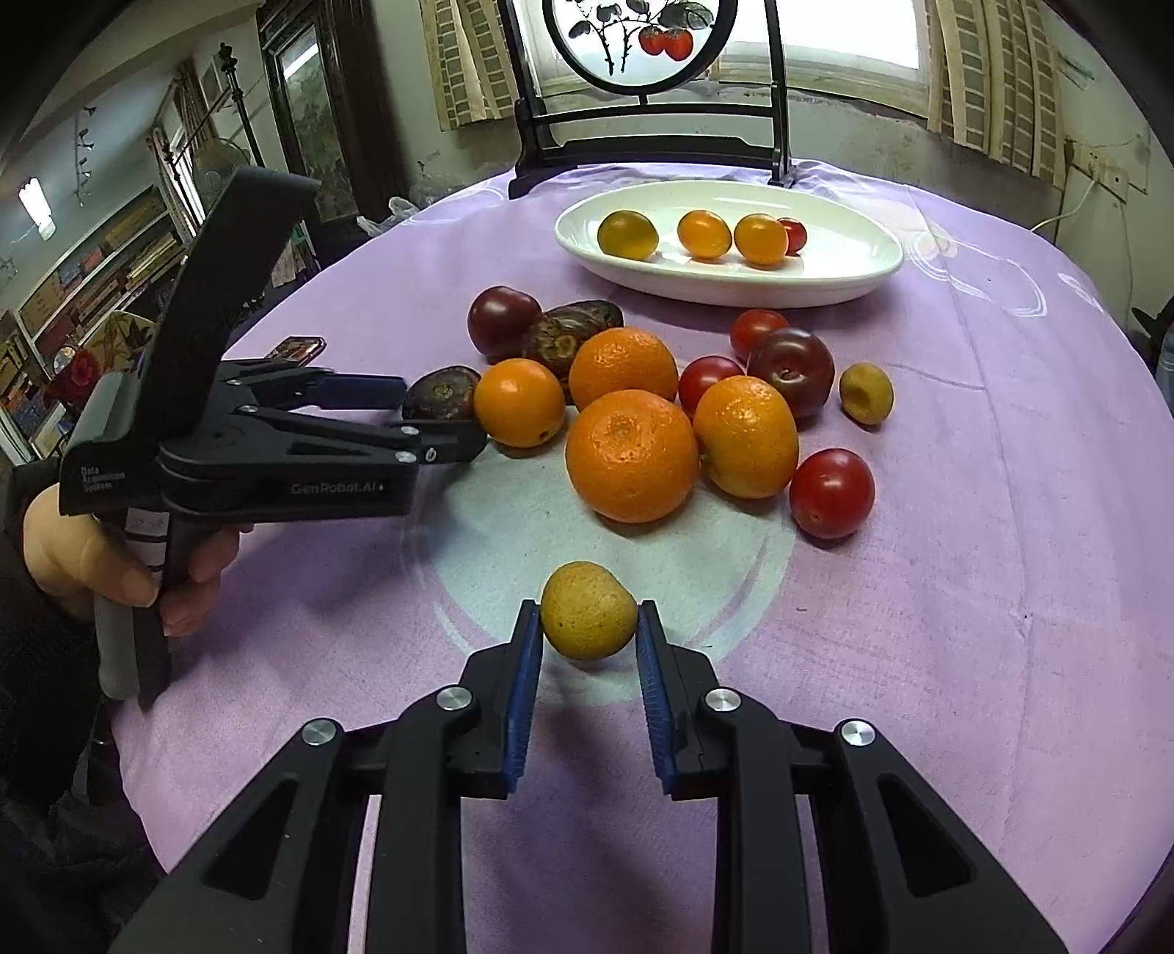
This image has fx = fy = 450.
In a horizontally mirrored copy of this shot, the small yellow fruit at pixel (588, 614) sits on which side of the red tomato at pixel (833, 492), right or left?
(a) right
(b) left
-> a
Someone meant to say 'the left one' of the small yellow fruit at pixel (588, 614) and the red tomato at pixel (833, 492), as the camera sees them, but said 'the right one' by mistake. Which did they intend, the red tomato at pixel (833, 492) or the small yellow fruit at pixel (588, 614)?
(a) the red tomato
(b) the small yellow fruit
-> b
